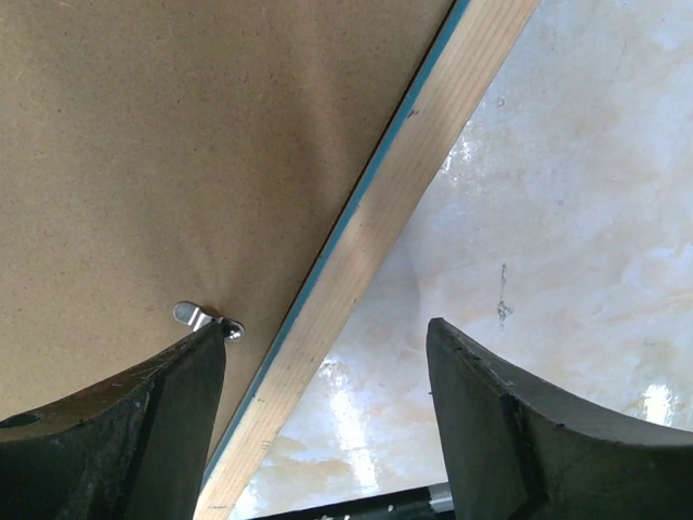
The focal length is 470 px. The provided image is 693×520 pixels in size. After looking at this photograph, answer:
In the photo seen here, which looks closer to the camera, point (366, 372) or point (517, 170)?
point (517, 170)

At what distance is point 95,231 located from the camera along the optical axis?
0.466 ft

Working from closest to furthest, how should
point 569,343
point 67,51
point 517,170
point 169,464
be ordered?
1. point 169,464
2. point 67,51
3. point 517,170
4. point 569,343

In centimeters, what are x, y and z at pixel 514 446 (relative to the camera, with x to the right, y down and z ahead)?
(2.8, 3.1, 7.9)

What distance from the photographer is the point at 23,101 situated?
0.407 feet

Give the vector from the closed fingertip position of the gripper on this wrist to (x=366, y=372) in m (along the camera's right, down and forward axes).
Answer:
(0.015, 0.020, 0.025)

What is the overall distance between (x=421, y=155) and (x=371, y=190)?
1.6 cm

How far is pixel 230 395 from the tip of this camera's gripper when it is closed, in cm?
5.3

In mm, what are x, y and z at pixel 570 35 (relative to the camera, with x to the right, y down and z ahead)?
(59, -60, 125)

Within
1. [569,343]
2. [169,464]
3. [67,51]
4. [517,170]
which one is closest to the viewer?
[169,464]

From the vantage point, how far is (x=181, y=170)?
0.443 ft

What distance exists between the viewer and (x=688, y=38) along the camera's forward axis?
0.127 meters

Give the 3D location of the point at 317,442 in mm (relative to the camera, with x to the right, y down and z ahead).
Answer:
(-12, 74, 189)

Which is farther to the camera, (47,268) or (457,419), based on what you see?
(47,268)

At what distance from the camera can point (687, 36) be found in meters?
0.127

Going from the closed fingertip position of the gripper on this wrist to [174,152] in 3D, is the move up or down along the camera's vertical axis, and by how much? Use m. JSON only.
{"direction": "up", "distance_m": 0.052}

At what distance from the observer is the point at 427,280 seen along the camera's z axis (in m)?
0.157

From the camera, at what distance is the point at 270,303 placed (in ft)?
0.514

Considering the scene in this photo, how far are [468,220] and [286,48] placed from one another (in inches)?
2.90

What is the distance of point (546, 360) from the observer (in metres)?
0.176

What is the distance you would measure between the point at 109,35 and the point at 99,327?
9.3 cm

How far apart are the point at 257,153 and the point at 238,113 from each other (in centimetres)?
1.2

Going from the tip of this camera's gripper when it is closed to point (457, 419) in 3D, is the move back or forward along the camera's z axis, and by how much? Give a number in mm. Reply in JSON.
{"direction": "back", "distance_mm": 36}

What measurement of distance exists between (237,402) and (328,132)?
0.106m

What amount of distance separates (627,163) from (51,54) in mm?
165

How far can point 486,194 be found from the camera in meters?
0.144
